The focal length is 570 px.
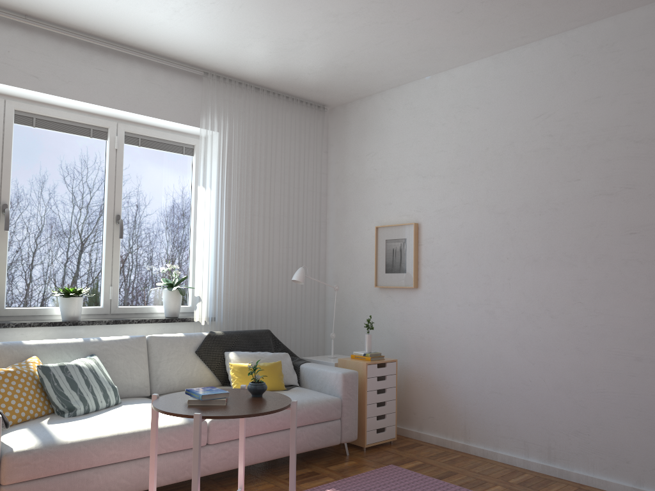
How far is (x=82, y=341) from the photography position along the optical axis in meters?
3.57

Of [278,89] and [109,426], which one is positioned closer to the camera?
[109,426]

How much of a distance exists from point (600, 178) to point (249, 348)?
2.71 m

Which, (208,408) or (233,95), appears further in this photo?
(233,95)

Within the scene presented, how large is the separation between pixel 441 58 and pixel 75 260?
10.1 feet

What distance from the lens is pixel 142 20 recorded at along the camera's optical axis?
3686 millimetres

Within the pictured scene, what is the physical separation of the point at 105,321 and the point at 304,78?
246 cm

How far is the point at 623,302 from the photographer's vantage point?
134 inches

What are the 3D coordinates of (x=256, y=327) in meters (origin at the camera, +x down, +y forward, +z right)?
(0.60, 4.74, -0.60)

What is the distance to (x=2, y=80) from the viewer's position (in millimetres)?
3599

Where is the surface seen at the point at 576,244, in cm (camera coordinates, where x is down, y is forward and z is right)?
(-7, 363, 159)

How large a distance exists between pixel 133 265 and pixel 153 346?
0.82 metres

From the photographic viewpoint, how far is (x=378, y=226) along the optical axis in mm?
4914

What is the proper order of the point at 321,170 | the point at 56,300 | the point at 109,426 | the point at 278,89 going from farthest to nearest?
the point at 321,170, the point at 278,89, the point at 56,300, the point at 109,426

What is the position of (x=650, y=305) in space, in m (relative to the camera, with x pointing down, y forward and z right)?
(0.29, 3.29, 1.87)

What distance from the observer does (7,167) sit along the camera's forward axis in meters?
3.80

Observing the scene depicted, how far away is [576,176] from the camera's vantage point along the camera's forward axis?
3.65 metres

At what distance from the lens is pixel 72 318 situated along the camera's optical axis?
12.7 feet

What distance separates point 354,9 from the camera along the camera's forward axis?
3.50 meters

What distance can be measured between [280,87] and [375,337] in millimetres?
2306

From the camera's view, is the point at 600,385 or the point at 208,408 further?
the point at 600,385

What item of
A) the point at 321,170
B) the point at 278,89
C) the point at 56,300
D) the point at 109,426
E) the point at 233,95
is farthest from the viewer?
the point at 321,170

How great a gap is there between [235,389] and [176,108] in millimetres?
2499
